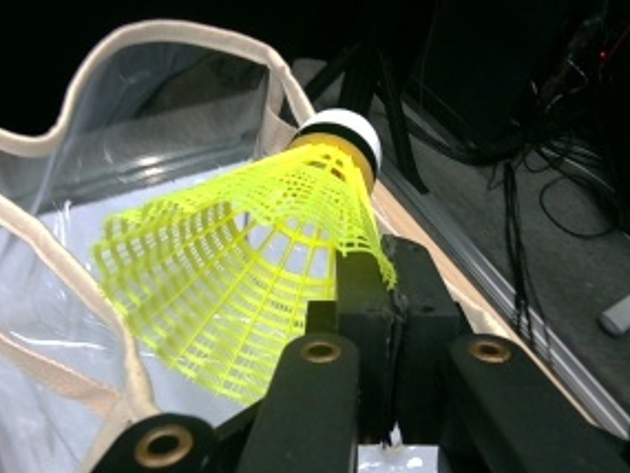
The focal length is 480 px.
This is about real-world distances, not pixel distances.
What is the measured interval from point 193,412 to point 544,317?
3.729 feet

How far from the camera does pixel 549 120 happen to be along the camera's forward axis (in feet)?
5.331

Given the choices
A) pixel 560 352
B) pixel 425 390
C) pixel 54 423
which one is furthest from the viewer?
pixel 560 352

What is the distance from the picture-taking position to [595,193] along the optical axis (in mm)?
1591

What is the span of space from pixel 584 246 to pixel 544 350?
443 mm

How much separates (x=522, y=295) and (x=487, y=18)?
799 mm

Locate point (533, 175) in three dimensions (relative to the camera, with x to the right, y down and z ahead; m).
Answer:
(0.745, -0.207, 1.603)

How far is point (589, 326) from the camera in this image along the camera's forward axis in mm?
1241

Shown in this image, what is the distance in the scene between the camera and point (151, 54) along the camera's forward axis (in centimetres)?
26.3

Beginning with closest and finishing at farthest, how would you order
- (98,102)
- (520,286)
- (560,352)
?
1. (98,102)
2. (560,352)
3. (520,286)

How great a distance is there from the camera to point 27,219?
0.605 ft

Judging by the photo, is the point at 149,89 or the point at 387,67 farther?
the point at 387,67

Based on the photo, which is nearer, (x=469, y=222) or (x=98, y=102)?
(x=98, y=102)

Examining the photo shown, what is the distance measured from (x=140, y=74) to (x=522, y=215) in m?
1.413

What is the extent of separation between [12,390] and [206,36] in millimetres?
260

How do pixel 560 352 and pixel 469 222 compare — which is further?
pixel 469 222

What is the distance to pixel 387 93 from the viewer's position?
141.9 centimetres

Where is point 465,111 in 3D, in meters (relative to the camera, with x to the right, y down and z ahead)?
(0.499, -0.414, 1.579)

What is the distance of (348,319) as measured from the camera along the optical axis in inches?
3.06

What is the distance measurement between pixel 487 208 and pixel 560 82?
0.548 meters

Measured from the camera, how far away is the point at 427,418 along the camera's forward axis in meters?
0.080

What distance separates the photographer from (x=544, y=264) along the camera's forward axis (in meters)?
1.357

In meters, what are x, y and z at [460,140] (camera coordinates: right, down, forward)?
(0.499, -0.328, 1.625)
